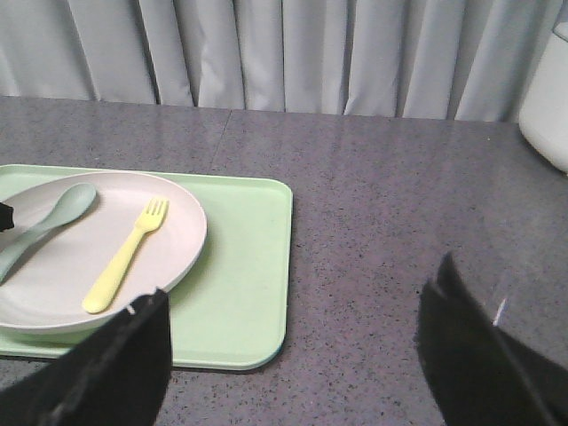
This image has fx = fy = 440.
(1) To approach the pale grey-green spoon at (x=77, y=199) from its side facing away from the gripper, should you come in from the right or left, in the camera's view?
Solution: left
(2) Does hugging the left side of the frame give less or more clearance from the pale grey-green spoon at (x=77, y=199) than hugging the right side?
Solution: less
(3) Is a left pan the correct fix for the plate at (x=42, y=293) being off-centre?
Solution: yes
